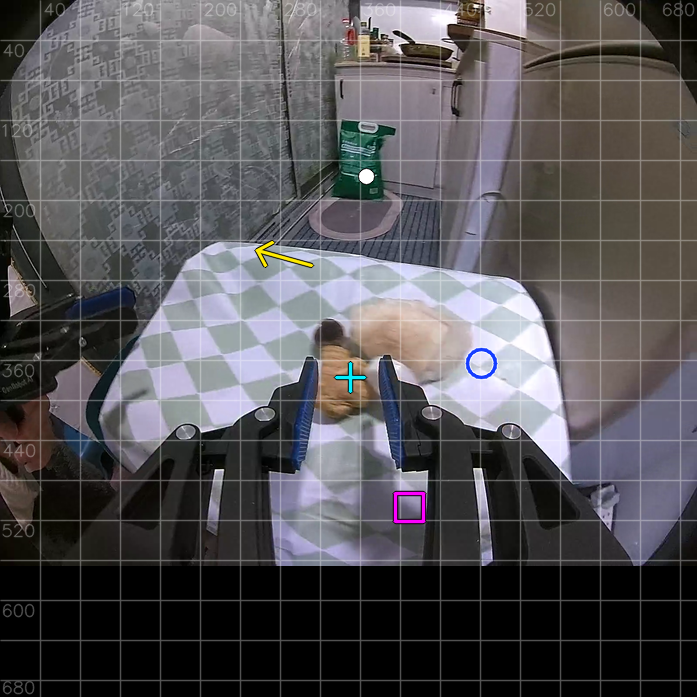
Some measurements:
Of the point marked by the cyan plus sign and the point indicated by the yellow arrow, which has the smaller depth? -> The point marked by the cyan plus sign
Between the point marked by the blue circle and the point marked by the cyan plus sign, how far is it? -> 3.4in
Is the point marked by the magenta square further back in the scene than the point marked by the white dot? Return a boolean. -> False
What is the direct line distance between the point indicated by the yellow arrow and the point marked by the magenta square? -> 9.4in
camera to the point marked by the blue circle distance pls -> 6.1in
